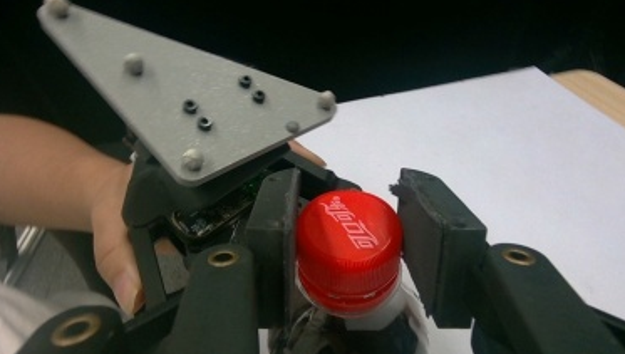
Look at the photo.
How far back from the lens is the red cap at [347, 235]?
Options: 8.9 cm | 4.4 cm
8.9 cm

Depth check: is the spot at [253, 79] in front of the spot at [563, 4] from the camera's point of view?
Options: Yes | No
Yes

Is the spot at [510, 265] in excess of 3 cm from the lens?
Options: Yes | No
Yes

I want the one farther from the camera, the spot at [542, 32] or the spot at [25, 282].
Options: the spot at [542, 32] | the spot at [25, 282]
the spot at [542, 32]

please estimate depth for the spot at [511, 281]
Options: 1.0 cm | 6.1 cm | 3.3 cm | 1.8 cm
6.1 cm

